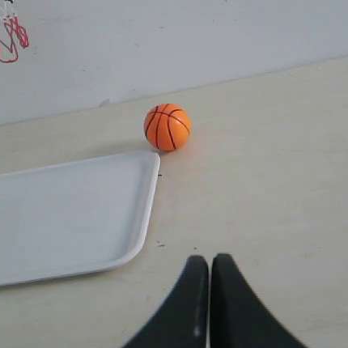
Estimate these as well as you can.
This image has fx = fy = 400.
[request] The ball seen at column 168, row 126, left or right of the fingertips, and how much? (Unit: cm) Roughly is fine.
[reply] 5 centimetres left
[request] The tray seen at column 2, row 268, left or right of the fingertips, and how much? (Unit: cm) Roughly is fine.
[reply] 21 centimetres left
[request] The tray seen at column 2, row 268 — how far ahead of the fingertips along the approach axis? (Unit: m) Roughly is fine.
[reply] 0.25 metres
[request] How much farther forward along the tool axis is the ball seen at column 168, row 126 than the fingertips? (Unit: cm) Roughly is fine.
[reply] 39 centimetres
